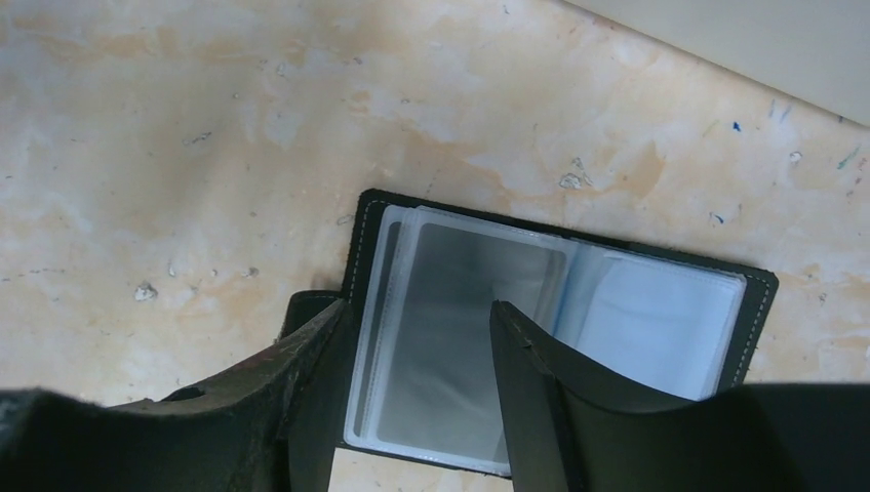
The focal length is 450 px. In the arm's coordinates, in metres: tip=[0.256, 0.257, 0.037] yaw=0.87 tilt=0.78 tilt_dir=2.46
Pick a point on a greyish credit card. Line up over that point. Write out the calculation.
Greyish credit card: at (472, 287)
Where the gripper would land: (424, 301)
Error right in the picture ≈ 0.018 m
Error up in the picture ≈ 0.006 m
Picture right, in the arm's axes = (cos(yaw), sin(yaw)) = (cos(0.87), sin(0.87)) = (0.645, 0.764)
Picture up, in the arm's axes = (-sin(yaw), cos(yaw)) = (-0.764, 0.645)
Move = error right × picture right + error up × picture up = 0.018 × (0.645, 0.764) + 0.006 × (-0.764, 0.645) = (0.007, 0.018) m
Goal = tip + move = (0.256, 0.257) + (0.007, 0.018) = (0.263, 0.275) m
Distance to move = √(0.007² + 0.018²) = 0.019 m
Lined up before moving (within 0.02 m)? 0.019 < 0.02, so yes
